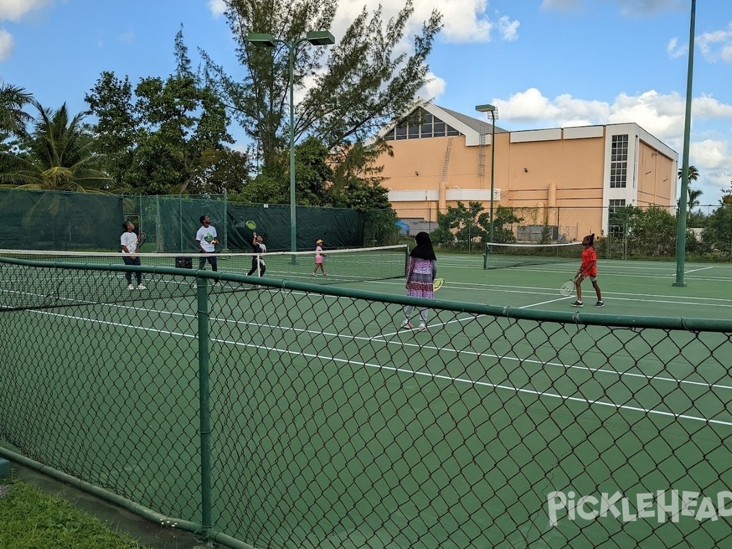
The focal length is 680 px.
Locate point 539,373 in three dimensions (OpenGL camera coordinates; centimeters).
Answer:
(195, -111, -757)

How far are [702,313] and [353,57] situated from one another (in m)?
30.1

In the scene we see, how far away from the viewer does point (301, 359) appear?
8129 millimetres

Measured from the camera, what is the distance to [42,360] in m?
7.51

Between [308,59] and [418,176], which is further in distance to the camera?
[418,176]

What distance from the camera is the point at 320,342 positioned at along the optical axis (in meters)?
9.19

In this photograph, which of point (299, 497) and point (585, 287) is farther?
point (585, 287)

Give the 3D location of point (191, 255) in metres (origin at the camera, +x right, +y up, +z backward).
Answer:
(-3.22, 0.35, -12.63)

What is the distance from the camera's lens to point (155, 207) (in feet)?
86.8

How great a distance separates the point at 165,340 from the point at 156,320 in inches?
75.7

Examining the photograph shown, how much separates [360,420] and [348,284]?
11.6 meters

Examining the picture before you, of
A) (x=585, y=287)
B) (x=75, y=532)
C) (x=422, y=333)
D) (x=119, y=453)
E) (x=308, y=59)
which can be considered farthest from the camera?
(x=308, y=59)

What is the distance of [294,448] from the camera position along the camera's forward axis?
5103mm

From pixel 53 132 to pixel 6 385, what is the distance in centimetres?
2966

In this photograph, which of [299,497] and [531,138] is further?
[531,138]

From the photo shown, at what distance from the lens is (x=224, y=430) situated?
5.44 metres

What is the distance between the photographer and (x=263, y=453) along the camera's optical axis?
4.97 meters

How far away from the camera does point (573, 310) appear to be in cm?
1230

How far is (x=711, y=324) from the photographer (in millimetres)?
2188

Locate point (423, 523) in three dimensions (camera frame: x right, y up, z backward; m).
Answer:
(0.33, -1.41, -3.83)

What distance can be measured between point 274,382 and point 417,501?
3.27m

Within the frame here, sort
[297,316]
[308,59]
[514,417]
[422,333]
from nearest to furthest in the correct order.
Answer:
[514,417]
[422,333]
[297,316]
[308,59]

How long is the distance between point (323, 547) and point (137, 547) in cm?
94
